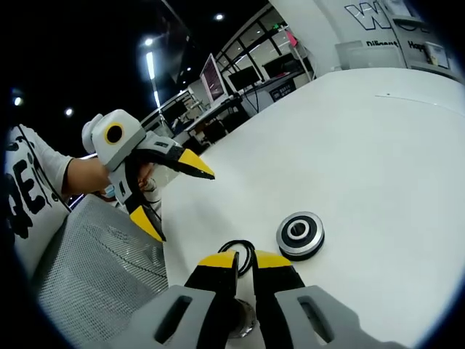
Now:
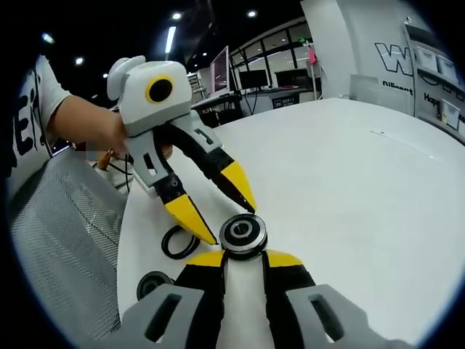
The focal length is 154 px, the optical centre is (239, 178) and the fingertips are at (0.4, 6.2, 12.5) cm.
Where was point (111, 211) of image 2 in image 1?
[147, 245]
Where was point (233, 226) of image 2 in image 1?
[289, 228]
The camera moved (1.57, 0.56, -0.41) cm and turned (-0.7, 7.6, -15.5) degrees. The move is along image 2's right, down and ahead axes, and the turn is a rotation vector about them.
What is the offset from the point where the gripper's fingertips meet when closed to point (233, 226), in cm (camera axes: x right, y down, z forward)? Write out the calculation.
Same point in image 1: (289, 228)
Lens distortion: too large to triangulate
Estimated depth ≈ 13.1 cm
Right of the camera = (x − centre x) × depth / focal length = (233 − 239) × 13.1 / 154 = -0.5 cm
Down from the camera = (y − centre y) × depth / focal length = (226 − 178) × 13.1 / 154 = 4.1 cm
Offset = (right, down, depth) − fingertips = (-0.5, 4.1, 13.1) − (0.4, 6.2, 12.5) = (-0.9, -2.1, 0.6) cm
Between the fingers? no
